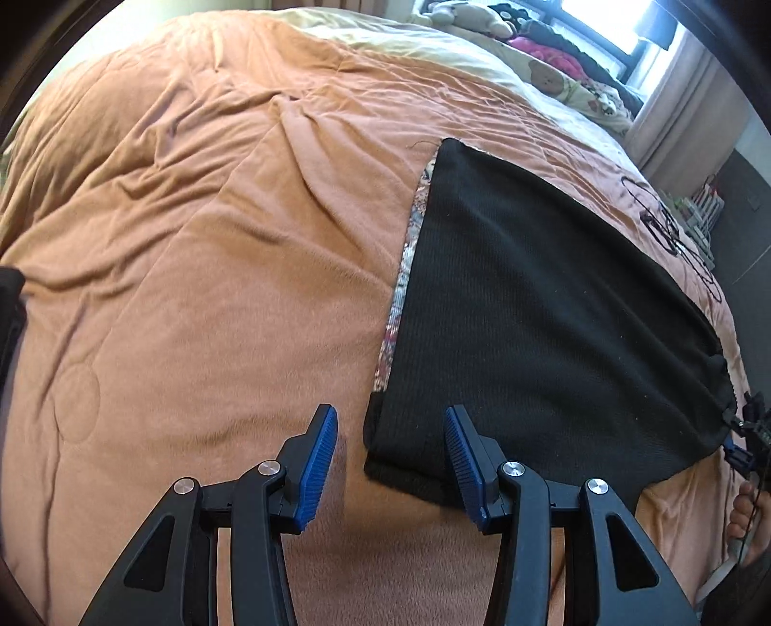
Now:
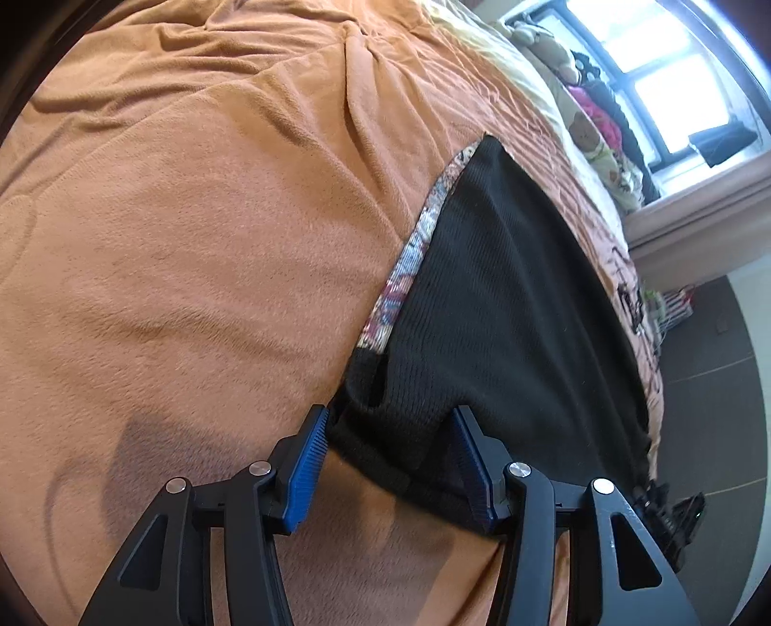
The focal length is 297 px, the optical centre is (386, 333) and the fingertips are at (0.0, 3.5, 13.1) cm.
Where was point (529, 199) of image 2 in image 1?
[509, 180]
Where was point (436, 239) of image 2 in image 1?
[416, 267]
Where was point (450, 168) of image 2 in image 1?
[419, 192]
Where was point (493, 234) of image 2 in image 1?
[474, 235]
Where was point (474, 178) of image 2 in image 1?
[441, 190]
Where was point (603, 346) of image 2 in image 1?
[637, 288]
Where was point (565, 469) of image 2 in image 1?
[623, 431]
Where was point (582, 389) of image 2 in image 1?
[623, 342]
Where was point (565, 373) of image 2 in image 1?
[595, 336]
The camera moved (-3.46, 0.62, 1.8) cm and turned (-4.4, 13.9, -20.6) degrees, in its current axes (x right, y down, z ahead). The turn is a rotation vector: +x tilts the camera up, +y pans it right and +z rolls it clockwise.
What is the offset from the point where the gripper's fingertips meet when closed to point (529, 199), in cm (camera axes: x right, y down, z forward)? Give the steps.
Same point in image 1: (509, 180)
Lens distortion: large, but it mostly cancels out here
With the camera's turn undone = (509, 180) rotated by (4.4, -13.9, 20.6) degrees = (481, 204)
Shift in x = 481 − 529 = -48 px
Pixels from centre = 481 − 386 = 95 px
Depth = (focal length × move right − pixels from centre × move ahead) ÷ shift = (297 × (-3.46) − 95 × 1.8) ÷ (-48) = (-1027.62 − 171) ÷ (-48) = -1198.62 ÷ (-48) = 25.0 cm
Right of the camera ≈ 14.3 cm
Down from the camera ≈ -13.4 cm
Offset = (right, down, depth) − fingertips = (14.3, -13.4, 25.0) − (0.0, 3.5, 13.1) = (14.3, -16.9, 11.9) cm
Between the fingers? no
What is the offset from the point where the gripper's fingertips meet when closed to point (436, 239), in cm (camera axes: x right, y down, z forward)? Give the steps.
Same point in image 1: (416, 267)
Lens distortion: small
With the camera's turn undone = (416, 267) rotated by (4.4, -13.9, 20.6) degrees = (371, 246)
Shift in x = 371 − 436 = -65 px
Pixels from centre = 371 − 386 = -15 px
Depth = (focal length × move right − pixels from centre × move ahead) ÷ shift = (297 × (-3.46) − (-15) × 1.8) ÷ (-65) = (-1027.62 − (-27)) ÷ (-65) = -1000.62 ÷ (-65) = 15.4 cm
Right of the camera ≈ 2.7 cm
Down from the camera ≈ -5.1 cm
Offset = (right, down, depth) − fingertips = (2.7, -5.1, 15.4) − (0.0, 3.5, 13.1) = (2.7, -8.6, 2.3) cm
Between the fingers? no
